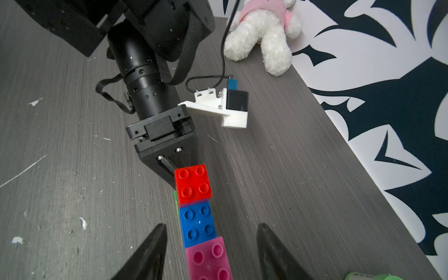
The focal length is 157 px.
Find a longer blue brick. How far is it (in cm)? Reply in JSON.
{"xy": [197, 224], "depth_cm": 14.8}
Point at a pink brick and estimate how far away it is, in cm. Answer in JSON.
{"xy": [208, 258], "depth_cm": 12.6}
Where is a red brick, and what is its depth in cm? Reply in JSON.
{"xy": [193, 183], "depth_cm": 14.8}
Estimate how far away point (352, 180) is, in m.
0.33
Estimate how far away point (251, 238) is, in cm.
22.9
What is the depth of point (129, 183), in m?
0.23
